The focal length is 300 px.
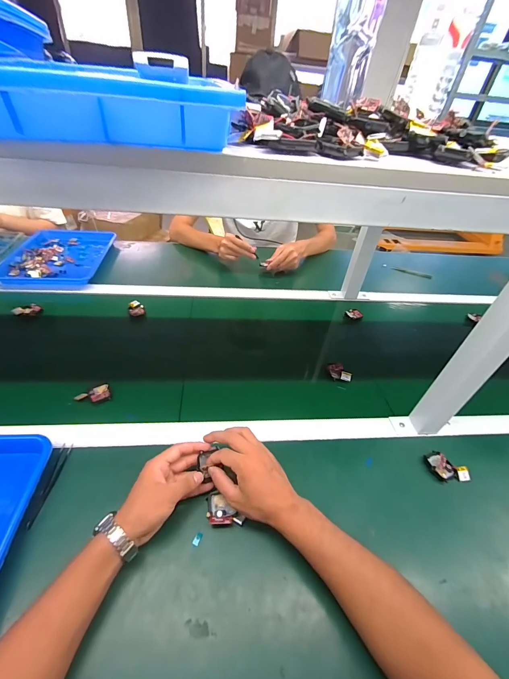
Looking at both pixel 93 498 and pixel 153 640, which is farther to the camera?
pixel 93 498

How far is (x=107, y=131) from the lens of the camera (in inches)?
9.39

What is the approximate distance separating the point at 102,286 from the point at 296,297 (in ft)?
1.767

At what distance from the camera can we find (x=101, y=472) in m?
0.460

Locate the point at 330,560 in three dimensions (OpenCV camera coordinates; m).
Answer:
(0.087, 0.252, 0.342)

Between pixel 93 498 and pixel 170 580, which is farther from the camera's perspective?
pixel 93 498

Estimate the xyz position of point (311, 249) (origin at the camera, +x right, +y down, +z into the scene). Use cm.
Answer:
(18.9, -29.8, 98.6)

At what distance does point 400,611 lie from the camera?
0.304m

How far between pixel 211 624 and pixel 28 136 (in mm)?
508

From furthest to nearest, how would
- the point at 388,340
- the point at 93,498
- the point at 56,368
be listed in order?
the point at 56,368
the point at 388,340
the point at 93,498

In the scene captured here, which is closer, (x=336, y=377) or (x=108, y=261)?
(x=336, y=377)

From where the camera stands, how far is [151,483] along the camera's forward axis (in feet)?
1.255

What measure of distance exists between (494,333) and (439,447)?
23.0 cm

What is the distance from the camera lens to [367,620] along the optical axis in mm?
313

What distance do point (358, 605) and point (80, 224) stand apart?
104.09 inches

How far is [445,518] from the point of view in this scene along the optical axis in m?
0.447

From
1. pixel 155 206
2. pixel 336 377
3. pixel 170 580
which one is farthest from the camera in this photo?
pixel 336 377

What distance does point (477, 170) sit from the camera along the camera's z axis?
305mm

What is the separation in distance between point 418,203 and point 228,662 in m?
0.524

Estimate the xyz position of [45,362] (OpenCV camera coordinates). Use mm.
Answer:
(-714, 78, 1024)

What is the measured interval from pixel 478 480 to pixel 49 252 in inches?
44.88

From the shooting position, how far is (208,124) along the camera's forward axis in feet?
0.820

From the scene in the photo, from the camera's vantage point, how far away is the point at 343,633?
34.7 centimetres
